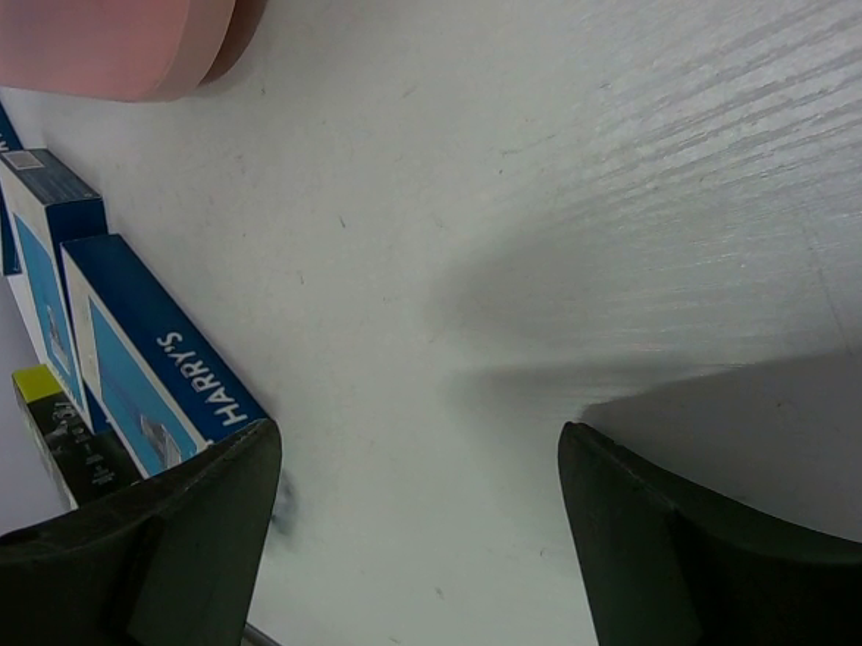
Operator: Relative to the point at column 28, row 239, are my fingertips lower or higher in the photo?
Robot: Lower.
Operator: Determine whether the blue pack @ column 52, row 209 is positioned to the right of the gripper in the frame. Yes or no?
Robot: No.
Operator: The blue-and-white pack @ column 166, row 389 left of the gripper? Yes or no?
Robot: Yes.
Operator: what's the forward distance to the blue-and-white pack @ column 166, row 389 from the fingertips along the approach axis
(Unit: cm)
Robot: 8.6 cm.
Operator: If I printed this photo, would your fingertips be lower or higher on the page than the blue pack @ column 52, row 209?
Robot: Lower.
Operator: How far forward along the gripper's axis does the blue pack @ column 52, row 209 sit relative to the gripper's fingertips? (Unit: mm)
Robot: 213 mm.
